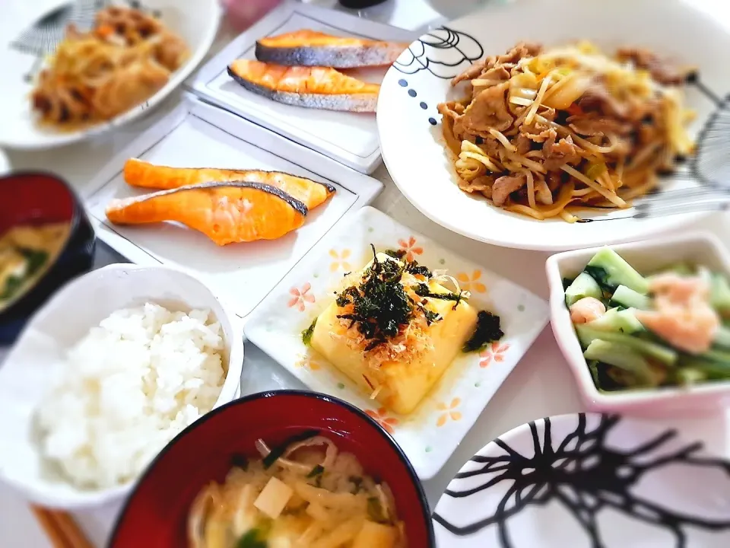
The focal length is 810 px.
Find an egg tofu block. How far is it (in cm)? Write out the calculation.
Pixel: (399, 372)
Endpoints: (331, 361), (472, 332)
Size in pixels = sqrt((472 - 331)^2 + (361 - 332)^2) = 144 px
Actual size: about 8.1 cm
Depth = focal length * actual size / size in pixels = 810 * 8.1 / 144 = 45.6 cm
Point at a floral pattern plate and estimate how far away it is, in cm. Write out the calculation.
Pixel: (461, 376)
Endpoints: (280, 282), (504, 378)
Size in pixels = sqrt((504 - 280)^2 + (378 - 282)^2) = 244 px
Actual size: about 14.1 cm
Depth = focal length * actual size / size in pixels = 810 * 14.1 / 244 = 46.8 cm
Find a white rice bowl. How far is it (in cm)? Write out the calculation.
Pixel: (131, 393)
Endpoints: (55, 463), (210, 313)
Size in pixels = sqrt((210 - 55)^2 + (463 - 313)^2) = 216 px
Actual size: about 10.3 cm
Depth = focal length * actual size / size in pixels = 810 * 10.3 / 216 = 38.6 cm
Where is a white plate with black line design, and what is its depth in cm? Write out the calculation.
Pixel: (223, 151)
Endpoints: (86, 192), (366, 203)
Size in pixels = sqrt((366 - 86)^2 + (203 - 192)^2) = 280 px
Actual size: about 17.9 cm
Depth = focal length * actual size / size in pixels = 810 * 17.9 / 280 = 51.8 cm
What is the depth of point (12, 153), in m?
0.347
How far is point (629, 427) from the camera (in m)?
0.386
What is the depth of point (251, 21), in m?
0.603
